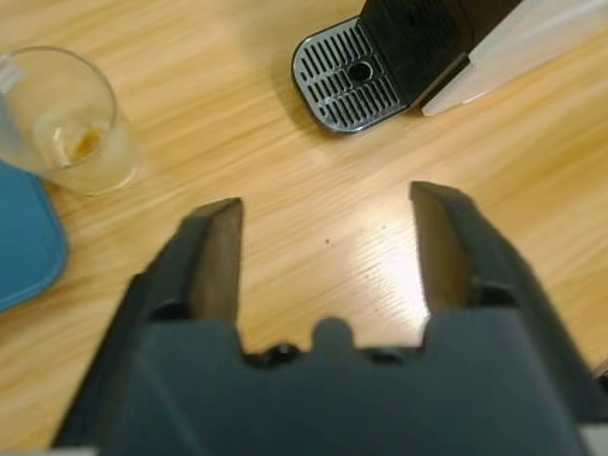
<question>What is the distance between the camera and pixel [312, 212]?</question>
<answer>about 339 millimetres</answer>
<question>How far away does pixel [260, 205] sit from the point where this was shot?</question>
<answer>about 333 millimetres</answer>
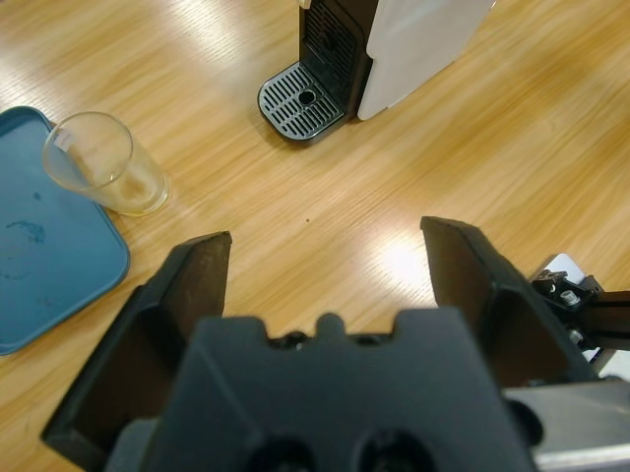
<question>What is the distance between the camera and pixel [351, 300]?</question>
<answer>about 321 millimetres</answer>
<question>How far away does pixel [452, 19] sit from the point where this was shot?</question>
<answer>about 277 millimetres</answer>
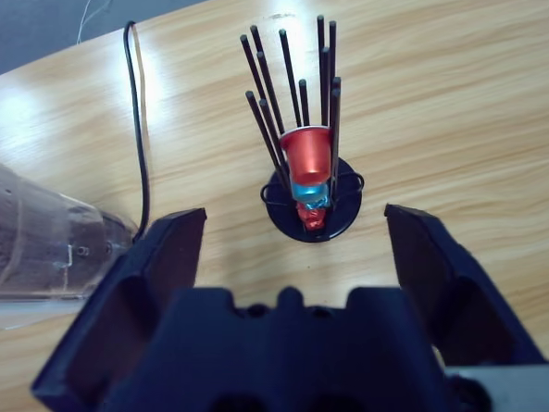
<question>What is the distance between the camera and pixel [246, 276]?</question>
<answer>about 306 millimetres</answer>
<question>How far away does pixel [406, 204] sit from the point where this was shot?</question>
<answer>about 301 millimetres</answer>
